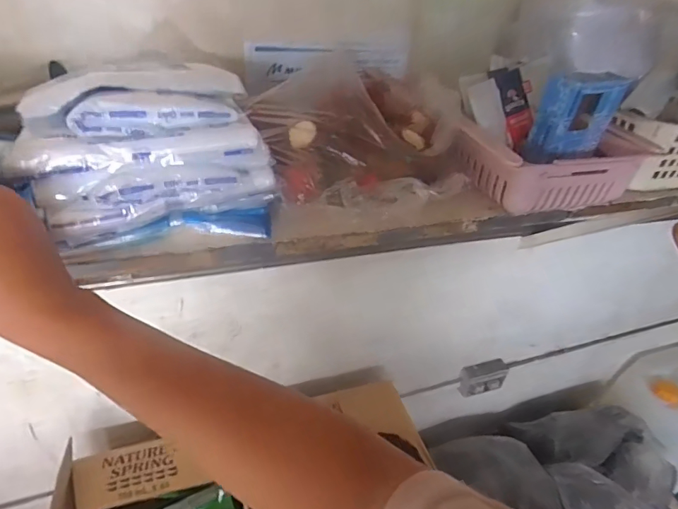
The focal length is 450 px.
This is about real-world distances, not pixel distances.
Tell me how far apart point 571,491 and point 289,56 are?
124.4 cm

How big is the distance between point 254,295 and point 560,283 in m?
0.937

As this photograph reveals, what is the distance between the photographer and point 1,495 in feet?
2.850

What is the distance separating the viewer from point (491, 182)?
1.519 feet

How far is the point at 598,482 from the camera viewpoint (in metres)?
1.145

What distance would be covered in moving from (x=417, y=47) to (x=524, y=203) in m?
0.317

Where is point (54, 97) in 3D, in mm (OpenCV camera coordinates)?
(-211, -116, 334)

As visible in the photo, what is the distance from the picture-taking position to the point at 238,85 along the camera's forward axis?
390 mm

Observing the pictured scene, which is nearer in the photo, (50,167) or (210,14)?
(50,167)

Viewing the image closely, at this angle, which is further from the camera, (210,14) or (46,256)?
(210,14)

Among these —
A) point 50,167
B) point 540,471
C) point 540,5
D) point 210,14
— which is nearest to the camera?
point 50,167

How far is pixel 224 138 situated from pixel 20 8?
0.344 m

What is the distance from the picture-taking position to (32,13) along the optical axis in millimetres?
490

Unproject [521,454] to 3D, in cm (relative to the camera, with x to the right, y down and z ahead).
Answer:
(47.9, 52.3, 118.4)

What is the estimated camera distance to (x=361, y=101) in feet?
1.388

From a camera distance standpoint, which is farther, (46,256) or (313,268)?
(313,268)

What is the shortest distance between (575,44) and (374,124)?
0.336 m

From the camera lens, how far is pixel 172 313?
755 mm

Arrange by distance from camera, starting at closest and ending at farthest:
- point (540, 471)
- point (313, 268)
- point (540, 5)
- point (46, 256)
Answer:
point (46, 256) → point (540, 5) → point (313, 268) → point (540, 471)

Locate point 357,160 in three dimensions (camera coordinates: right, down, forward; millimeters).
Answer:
(16, -84, 403)

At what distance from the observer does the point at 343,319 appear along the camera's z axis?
3.005 ft

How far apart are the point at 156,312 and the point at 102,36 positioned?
1.350 feet

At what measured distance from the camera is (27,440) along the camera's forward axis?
2.713 ft
